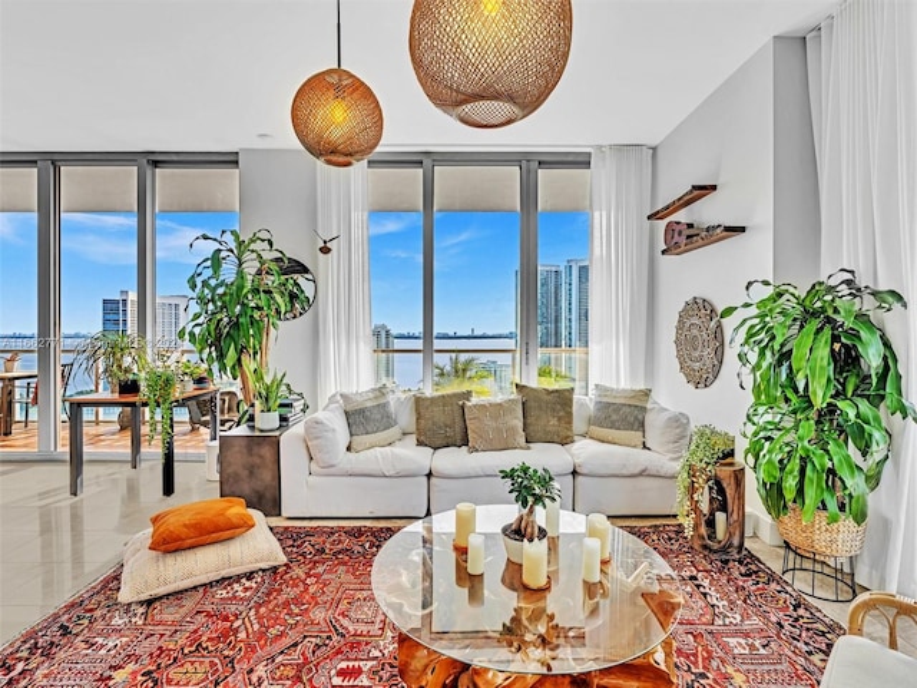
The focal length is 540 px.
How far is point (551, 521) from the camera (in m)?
2.316
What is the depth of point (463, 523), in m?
2.232
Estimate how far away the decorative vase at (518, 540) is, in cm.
208.8
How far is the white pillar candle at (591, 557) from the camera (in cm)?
193.0
